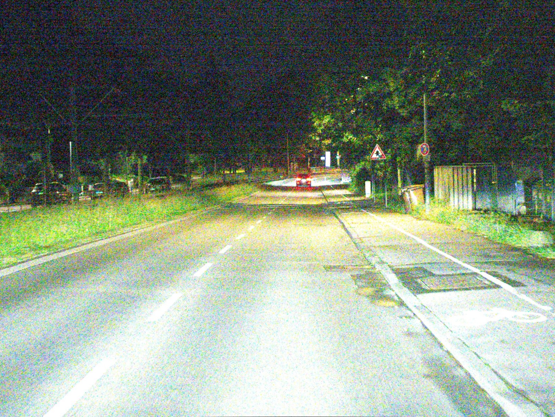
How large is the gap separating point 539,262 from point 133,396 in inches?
484

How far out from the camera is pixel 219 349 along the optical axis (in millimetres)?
10730

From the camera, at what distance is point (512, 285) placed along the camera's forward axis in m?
15.7

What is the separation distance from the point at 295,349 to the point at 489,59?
65.0 feet

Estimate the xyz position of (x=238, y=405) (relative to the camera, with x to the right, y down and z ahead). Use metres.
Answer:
(-0.27, 1.33, 8.08)

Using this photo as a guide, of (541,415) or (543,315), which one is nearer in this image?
(541,415)

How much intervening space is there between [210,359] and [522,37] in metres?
18.4

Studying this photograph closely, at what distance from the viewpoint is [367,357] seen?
34.4 feet

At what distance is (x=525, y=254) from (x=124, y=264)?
7175mm

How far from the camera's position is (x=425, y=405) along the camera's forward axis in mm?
8293

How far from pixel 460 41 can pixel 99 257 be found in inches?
375

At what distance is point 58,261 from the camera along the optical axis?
70.0 ft

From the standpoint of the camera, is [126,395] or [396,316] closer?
[126,395]

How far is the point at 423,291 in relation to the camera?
15852mm

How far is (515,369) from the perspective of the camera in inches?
366

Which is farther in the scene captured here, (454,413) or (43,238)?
(43,238)

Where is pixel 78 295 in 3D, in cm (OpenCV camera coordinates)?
(-259, 112, 1547)

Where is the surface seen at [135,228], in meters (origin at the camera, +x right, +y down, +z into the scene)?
(-3.97, 0.54, 33.20)

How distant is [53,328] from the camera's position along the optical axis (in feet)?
40.1

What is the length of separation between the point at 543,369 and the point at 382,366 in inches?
55.4

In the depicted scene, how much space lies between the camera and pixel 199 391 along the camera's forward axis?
8634 mm

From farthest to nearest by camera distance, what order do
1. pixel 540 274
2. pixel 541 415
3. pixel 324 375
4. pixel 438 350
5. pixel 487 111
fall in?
pixel 487 111
pixel 540 274
pixel 438 350
pixel 324 375
pixel 541 415

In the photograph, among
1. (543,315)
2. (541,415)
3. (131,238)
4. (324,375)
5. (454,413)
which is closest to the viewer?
(541,415)
